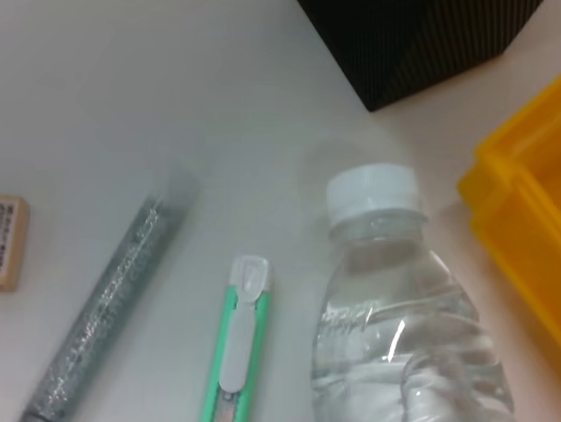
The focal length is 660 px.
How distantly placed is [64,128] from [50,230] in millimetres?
42

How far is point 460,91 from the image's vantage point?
11.22 inches

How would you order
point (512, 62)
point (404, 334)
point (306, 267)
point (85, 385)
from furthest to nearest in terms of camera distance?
1. point (512, 62)
2. point (306, 267)
3. point (85, 385)
4. point (404, 334)

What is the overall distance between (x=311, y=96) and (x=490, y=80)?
8.0cm

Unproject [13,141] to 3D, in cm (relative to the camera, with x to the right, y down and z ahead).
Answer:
(-10.0, -2.6, 25.1)

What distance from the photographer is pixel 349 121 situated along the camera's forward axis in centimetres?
27.3

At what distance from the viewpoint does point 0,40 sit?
266mm

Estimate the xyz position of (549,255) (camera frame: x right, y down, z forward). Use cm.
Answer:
(8.1, 1.4, 20.1)

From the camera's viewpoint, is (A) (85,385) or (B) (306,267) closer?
(A) (85,385)

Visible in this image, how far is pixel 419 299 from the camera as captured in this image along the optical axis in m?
0.201

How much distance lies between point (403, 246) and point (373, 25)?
0.279ft

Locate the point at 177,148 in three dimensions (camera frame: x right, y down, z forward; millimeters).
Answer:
(-40, -24, 258)

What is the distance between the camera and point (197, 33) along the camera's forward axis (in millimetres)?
279

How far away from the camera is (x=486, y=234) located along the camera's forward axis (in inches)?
8.92

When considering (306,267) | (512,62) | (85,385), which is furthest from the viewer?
(512,62)

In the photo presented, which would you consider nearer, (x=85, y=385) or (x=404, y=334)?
(x=404, y=334)

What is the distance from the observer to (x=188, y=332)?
233 millimetres

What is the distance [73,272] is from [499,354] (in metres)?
0.158

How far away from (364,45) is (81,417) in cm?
16.8

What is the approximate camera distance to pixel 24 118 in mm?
255

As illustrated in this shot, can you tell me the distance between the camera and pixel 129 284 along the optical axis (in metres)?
0.226

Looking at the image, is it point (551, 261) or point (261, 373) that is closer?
point (551, 261)

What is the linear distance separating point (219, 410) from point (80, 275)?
2.73 inches
